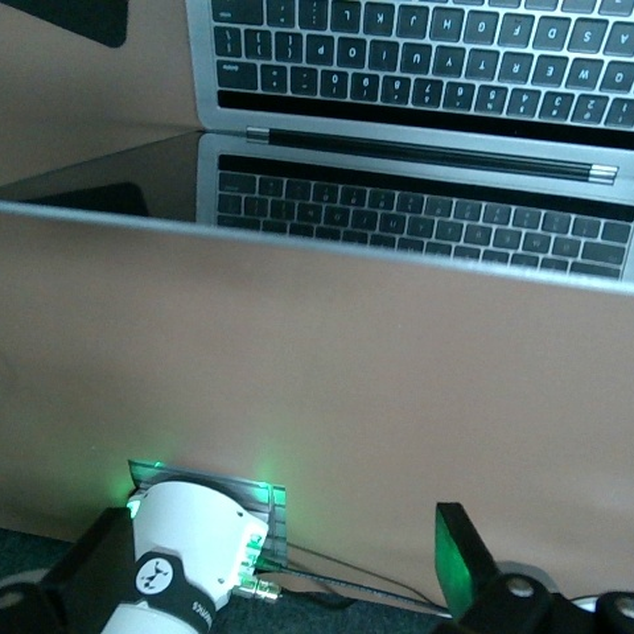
gripper lateral delta to the laptop at (449,211) (m) = right 0.075
the laptop at (449,211) forward offset from the jaw tips along the approach axis (m) = 0.102
